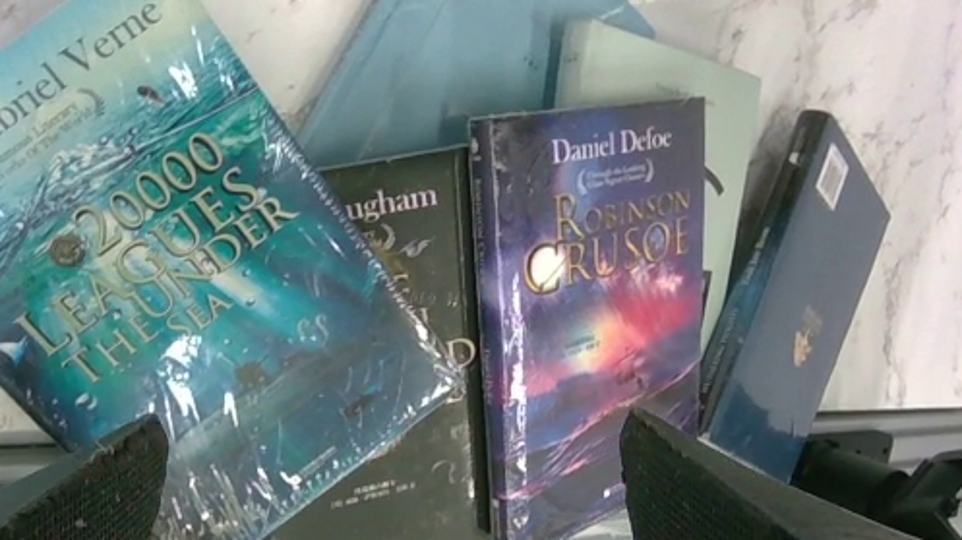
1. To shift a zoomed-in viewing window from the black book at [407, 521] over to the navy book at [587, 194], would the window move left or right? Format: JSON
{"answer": "right"}
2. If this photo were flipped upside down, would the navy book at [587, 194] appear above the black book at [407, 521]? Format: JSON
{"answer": "no"}
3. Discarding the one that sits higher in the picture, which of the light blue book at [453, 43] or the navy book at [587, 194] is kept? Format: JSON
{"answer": "the navy book"}
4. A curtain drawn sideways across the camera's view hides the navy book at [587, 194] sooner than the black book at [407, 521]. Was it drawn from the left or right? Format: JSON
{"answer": "right"}
